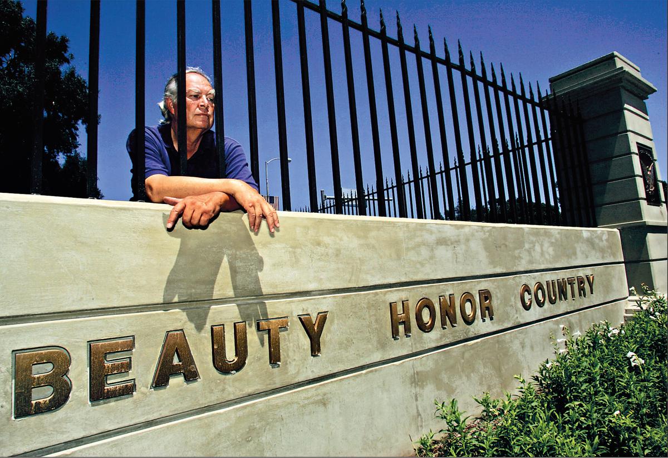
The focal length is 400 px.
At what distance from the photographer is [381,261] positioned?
3.25 meters

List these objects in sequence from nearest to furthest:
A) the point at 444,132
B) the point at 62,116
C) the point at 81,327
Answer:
the point at 81,327, the point at 444,132, the point at 62,116

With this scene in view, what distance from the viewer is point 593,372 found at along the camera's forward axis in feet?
11.8

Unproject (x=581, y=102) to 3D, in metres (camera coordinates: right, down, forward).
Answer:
(4.62, -2.37, 7.55)

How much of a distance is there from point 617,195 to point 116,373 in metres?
8.00

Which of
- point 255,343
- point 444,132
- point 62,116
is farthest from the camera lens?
point 62,116

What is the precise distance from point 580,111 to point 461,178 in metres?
4.50

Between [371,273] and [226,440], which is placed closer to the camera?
[226,440]

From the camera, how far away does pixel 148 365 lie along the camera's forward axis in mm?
2064

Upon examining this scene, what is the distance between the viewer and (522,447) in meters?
2.63

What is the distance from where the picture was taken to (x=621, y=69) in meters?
6.92

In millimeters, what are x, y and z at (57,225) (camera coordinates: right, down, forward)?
(-1319, -17, 1928)

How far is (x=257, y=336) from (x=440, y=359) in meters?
1.81

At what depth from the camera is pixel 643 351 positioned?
14.1 ft

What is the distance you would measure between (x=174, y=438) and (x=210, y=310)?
26.2 inches

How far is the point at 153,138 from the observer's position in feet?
8.86

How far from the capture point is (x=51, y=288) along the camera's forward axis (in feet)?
6.15

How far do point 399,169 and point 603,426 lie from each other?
2.60m

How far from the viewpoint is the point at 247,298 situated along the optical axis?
248 cm

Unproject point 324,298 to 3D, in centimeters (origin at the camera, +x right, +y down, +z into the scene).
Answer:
(-7, 49, 283)

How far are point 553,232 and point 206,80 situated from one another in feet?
15.5

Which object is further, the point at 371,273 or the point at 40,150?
the point at 371,273
